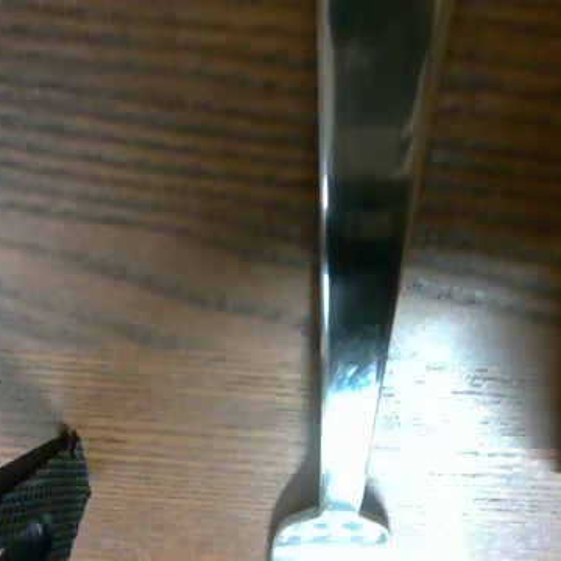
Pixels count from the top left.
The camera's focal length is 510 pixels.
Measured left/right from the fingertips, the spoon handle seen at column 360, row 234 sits 0.2 in to the right.
